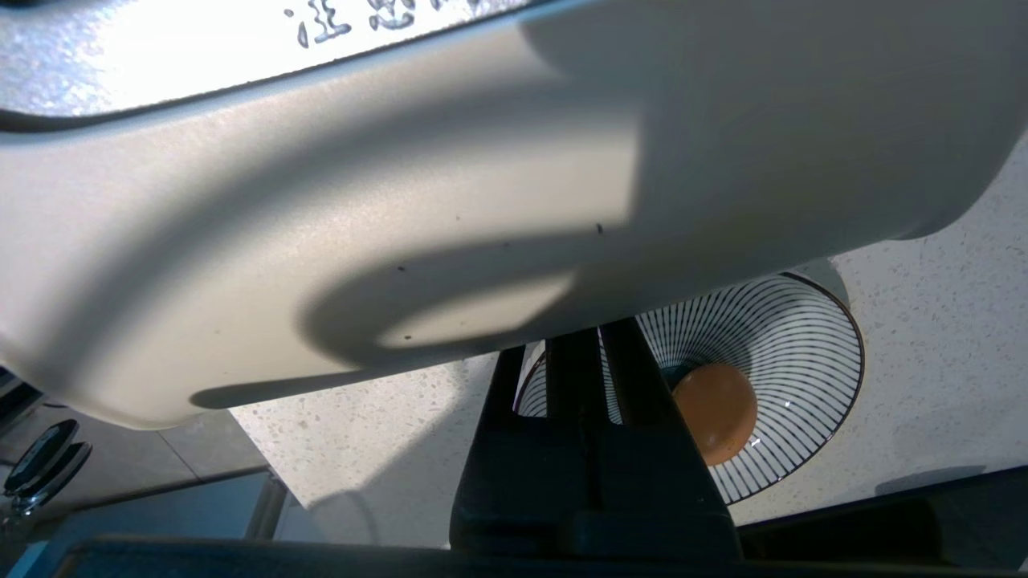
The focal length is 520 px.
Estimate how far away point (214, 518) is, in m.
1.37
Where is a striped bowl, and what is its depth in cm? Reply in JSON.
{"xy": [810, 344], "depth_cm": 26.6}
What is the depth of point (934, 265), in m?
0.27
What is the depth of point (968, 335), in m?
0.30
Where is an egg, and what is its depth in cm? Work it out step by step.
Position in the image: (714, 412)
Edges: (699, 366), (741, 450)
Span in pixels = √((741 − 699)² + (450 − 366)²) = 94 px
Real span ≈ 4.5 cm
Distance from the camera = focal length × real span ÷ span in pixels = 520 × 4.5 ÷ 94 = 24.9 cm
